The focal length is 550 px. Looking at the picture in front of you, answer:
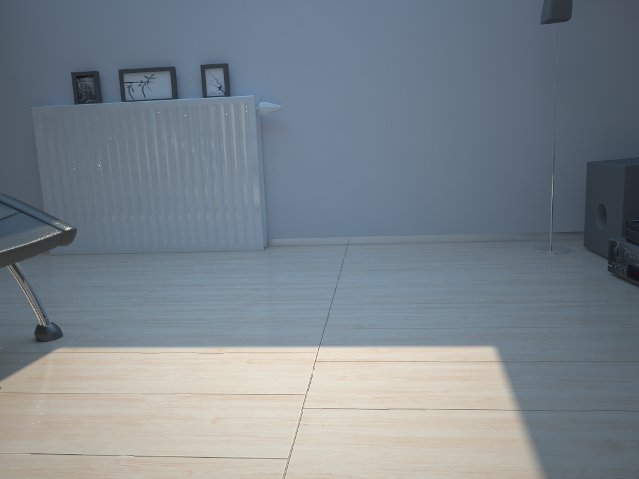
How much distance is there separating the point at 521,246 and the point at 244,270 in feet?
4.49

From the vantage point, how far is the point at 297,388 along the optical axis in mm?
1251

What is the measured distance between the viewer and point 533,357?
1370 millimetres

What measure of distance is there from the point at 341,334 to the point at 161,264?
1384 millimetres

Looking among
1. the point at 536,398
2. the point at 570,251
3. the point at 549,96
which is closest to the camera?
the point at 536,398

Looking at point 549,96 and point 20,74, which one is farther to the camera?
point 20,74

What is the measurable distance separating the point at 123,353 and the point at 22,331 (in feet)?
1.51

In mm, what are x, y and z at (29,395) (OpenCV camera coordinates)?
(-667, 358, 1273)

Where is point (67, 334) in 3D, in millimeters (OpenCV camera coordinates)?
(-772, 291, 1692)

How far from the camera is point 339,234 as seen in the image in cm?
300

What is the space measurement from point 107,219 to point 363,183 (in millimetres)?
1389

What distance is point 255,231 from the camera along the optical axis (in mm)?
2910

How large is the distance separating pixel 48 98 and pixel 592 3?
2849 millimetres

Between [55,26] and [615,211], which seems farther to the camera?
[55,26]

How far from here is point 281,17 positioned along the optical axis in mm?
2832

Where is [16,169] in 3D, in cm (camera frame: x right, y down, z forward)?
(-171, -40, 312)

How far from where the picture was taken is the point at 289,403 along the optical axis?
118 cm

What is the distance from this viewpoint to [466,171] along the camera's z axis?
2.87 m

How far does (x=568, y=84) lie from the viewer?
2.75 meters

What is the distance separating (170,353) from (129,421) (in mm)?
375

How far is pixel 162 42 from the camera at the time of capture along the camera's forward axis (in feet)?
9.56

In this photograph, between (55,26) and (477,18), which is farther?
(55,26)

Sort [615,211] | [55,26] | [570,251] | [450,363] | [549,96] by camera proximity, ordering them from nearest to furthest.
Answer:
[450,363], [615,211], [570,251], [549,96], [55,26]
